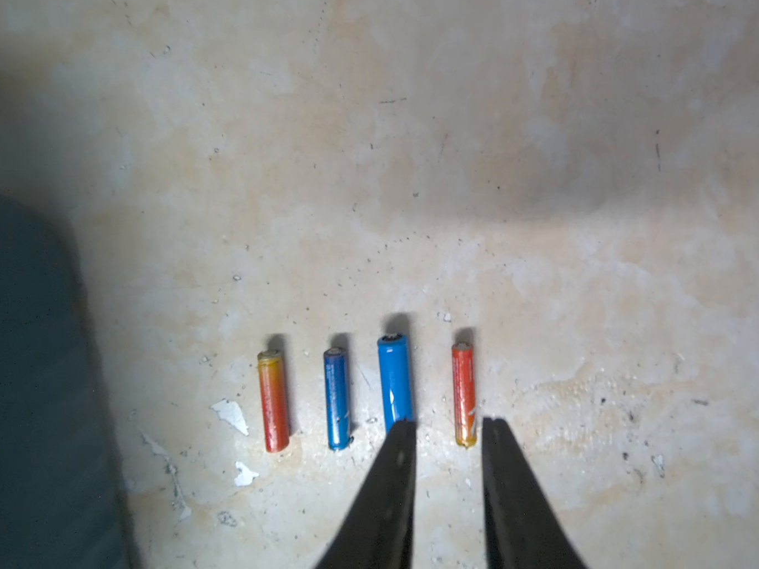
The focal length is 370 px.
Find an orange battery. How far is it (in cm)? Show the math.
Pixel: (465, 393)
Edge pixels: (462, 342), (467, 447)
Size in the image = √((467 - 462)² + (447 - 342)²) = 105 px
Physical size ≈ 4.5 cm
Depth = focal length · physical size / size in the image = 370 · 4.5 / 105 = 15.9 cm
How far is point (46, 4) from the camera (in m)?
0.169
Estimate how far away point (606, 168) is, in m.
0.173
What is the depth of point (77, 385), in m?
0.164
